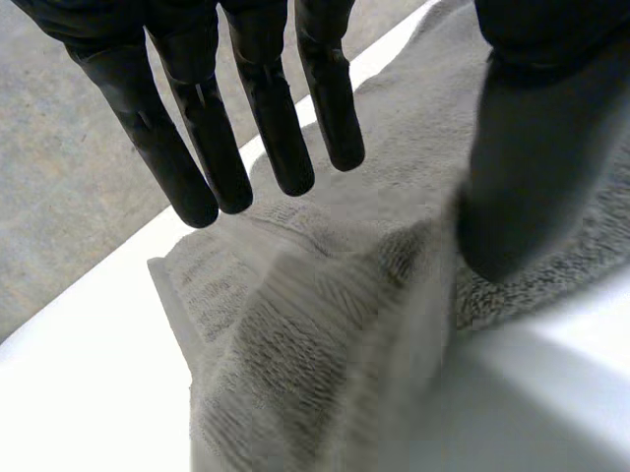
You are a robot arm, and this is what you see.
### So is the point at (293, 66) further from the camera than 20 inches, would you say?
Yes

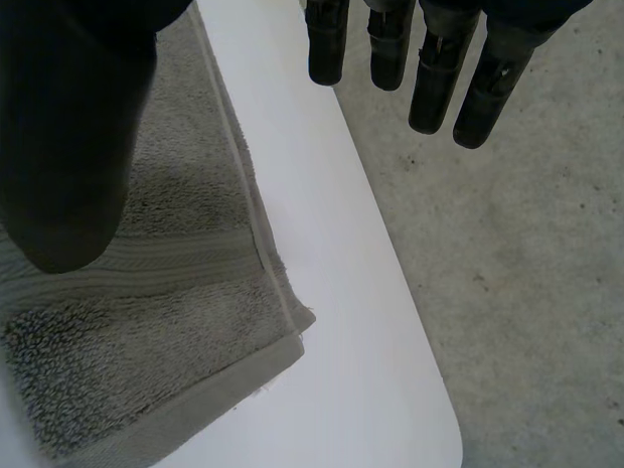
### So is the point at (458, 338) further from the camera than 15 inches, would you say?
Yes

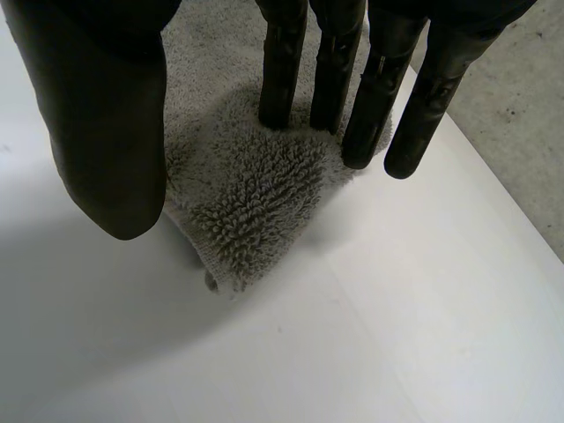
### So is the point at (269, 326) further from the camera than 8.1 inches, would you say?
No

